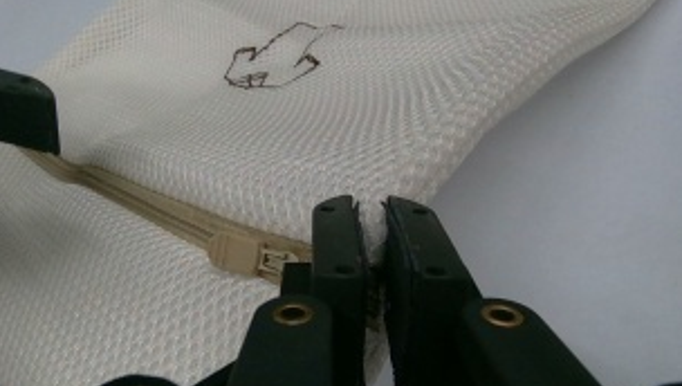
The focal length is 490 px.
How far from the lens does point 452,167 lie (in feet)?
0.441

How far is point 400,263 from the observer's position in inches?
3.26

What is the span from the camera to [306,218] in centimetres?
11.7

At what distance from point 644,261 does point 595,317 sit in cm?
2.7

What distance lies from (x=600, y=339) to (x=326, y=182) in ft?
0.311

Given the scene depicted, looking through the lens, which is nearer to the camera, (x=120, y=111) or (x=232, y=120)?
(x=232, y=120)

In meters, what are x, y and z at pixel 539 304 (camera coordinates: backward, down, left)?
(-0.153, 0.035, -0.062)

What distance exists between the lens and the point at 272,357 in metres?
0.060

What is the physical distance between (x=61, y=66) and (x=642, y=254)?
327mm

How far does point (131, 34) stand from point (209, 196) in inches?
8.60

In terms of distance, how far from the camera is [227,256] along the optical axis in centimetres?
12.7

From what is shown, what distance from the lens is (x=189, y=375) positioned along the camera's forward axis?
10.6cm

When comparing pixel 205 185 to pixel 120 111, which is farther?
pixel 120 111

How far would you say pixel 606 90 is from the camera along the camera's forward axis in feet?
0.683

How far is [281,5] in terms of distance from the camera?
0.994 feet

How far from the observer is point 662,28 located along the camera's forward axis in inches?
8.98

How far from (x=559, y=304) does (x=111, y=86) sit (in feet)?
0.849

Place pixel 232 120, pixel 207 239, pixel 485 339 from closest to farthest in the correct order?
pixel 485 339, pixel 207 239, pixel 232 120

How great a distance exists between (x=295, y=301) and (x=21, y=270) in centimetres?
14.7

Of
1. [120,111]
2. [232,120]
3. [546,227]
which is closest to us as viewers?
[546,227]

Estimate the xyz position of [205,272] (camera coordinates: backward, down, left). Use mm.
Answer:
(-132, 22, 37)

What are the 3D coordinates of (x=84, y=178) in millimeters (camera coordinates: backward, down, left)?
(-205, -6, 110)

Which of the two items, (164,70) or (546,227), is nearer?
(546,227)
